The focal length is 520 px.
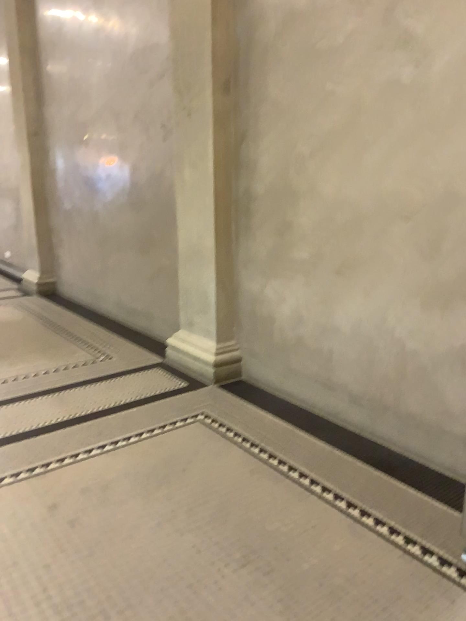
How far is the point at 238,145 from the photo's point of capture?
12.1ft

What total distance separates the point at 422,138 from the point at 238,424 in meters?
1.98

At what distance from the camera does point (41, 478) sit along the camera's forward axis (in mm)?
2709

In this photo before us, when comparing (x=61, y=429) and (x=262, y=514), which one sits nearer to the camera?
(x=262, y=514)

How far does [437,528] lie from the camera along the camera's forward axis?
2.28m

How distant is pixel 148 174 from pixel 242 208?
1.42m

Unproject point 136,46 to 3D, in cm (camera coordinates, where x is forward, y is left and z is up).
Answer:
(464, 88, 235)

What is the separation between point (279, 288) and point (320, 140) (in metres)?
1.01

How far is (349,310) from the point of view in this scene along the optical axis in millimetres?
3076

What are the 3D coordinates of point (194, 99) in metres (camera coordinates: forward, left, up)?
(3.72, 0.29, 1.50)

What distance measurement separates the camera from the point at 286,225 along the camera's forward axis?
3408 millimetres

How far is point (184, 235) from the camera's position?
4.03 meters

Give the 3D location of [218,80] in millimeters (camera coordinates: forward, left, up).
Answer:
(3648, 110, 1612)

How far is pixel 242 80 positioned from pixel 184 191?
90 centimetres

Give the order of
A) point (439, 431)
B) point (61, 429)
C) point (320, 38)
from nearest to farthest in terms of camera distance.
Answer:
point (439, 431) < point (320, 38) < point (61, 429)

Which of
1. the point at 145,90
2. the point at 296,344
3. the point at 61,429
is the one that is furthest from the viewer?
the point at 145,90

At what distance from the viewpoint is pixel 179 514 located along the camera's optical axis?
7.85ft

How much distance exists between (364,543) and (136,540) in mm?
975

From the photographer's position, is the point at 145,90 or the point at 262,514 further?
the point at 145,90

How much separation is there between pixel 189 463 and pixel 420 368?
52.8 inches

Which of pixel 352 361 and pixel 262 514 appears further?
pixel 352 361

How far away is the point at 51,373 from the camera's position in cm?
418

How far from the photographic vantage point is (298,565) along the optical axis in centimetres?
208
